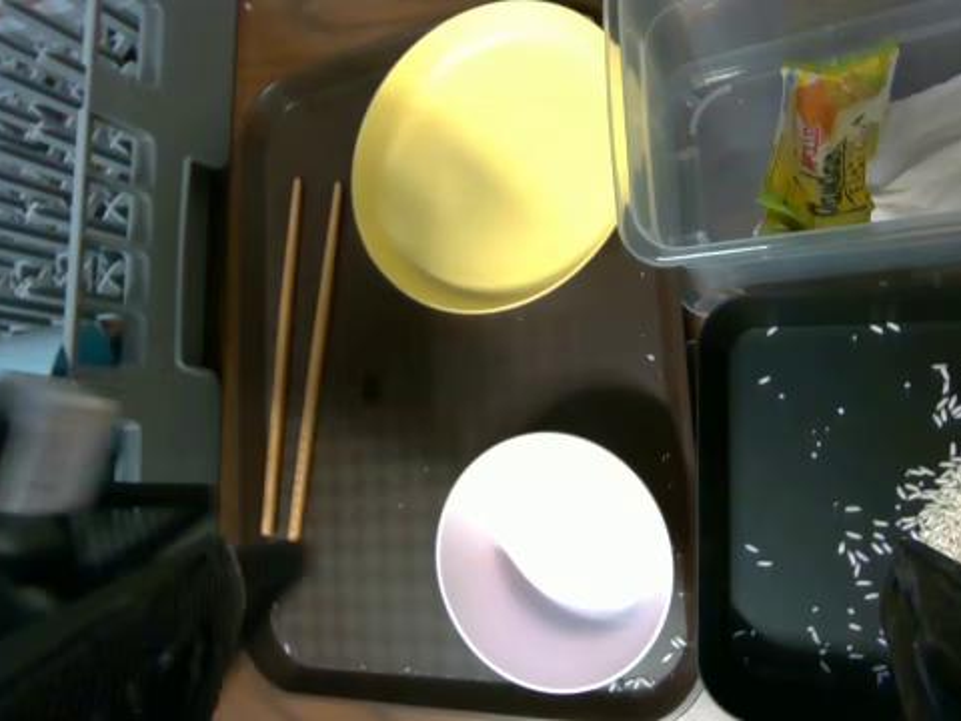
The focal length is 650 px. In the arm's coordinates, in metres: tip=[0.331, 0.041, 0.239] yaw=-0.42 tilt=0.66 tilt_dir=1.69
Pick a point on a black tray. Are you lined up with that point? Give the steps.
Black tray: at (773, 489)
Spot straight below the gripper: (737, 489)
Gap right in the picture ~ 0.017 m
Gap up in the picture ~ 0.000 m
Picture right, in the arm's axes = (cos(yaw), sin(yaw)) = (cos(-0.42), sin(-0.42)) = (0.913, -0.408)
Picture up, in the arm's axes = (-sin(yaw), cos(yaw)) = (0.408, 0.913)
Move = gap right * picture right + gap up * picture up = 0.017 * (0.913, -0.408) + 0.000 * (0.408, 0.913) = (0.016, -0.007) m
New position = tip + move = (0.331, 0.041) + (0.016, -0.007) = (0.347, 0.034) m
Distance to move = sqrt(0.016**2 + (-0.007)**2) = 0.017 m
Lined up (within 0.02 m)? 0.017 < 0.02, so yes
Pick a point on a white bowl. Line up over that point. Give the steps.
White bowl: at (555, 557)
Spot straight below the gripper: (737, 489)
Gap right in the picture ~ -0.096 m
Gap up in the picture ~ -0.040 m
Picture right, in the arm's axes = (cos(yaw), sin(yaw)) = (cos(-0.42), sin(-0.42)) = (0.913, -0.408)
Picture up, in the arm's axes = (-sin(yaw), cos(yaw)) = (0.408, 0.913)
Move = gap right * picture right + gap up * picture up = -0.096 * (0.913, -0.408) + (-0.040) * (0.408, 0.913) = (-0.104, 0.003) m
New position = tip + move = (0.331, 0.041) + (-0.104, 0.003) = (0.227, 0.044) m
Distance to move = sqrt((-0.104)**2 + 0.003**2) = 0.104 m
Lined up before the move (within 0.02 m)? 0.104 >= 0.02, so no
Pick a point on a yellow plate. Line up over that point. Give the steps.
Yellow plate: at (481, 183)
Spot straight below the gripper: (737, 489)
Gap right in the picture ~ -0.144 m
Gap up in the picture ~ 0.176 m
Picture right, in the arm's axes = (cos(yaw), sin(yaw)) = (cos(-0.42), sin(-0.42)) = (0.913, -0.408)
Picture up, in the arm's axes = (-sin(yaw), cos(yaw)) = (0.408, 0.913)
Move = gap right * picture right + gap up * picture up = -0.144 * (0.913, -0.408) + 0.176 * (0.408, 0.913) = (-0.060, 0.219) m
New position = tip + move = (0.331, 0.041) + (-0.060, 0.219) = (0.271, 0.260) m
Distance to move = sqrt((-0.060)**2 + 0.219**2) = 0.227 m
Lined up before the move (within 0.02 m)? 0.227 >= 0.02, so no
